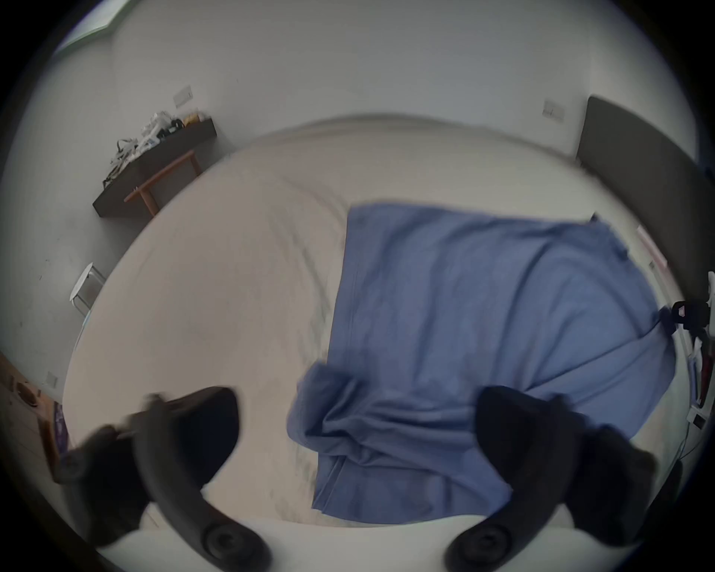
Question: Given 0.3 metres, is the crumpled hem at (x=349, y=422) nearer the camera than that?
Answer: Yes

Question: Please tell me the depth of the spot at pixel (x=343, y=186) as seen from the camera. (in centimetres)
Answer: 38.0 centimetres

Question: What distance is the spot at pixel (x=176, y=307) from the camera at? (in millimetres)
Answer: 240 millimetres

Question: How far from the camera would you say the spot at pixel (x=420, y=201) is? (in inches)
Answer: 13.0 inches

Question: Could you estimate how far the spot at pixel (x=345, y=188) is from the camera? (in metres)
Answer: 0.375 metres

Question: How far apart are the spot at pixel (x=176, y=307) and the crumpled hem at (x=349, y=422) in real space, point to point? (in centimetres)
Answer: 29.0 centimetres

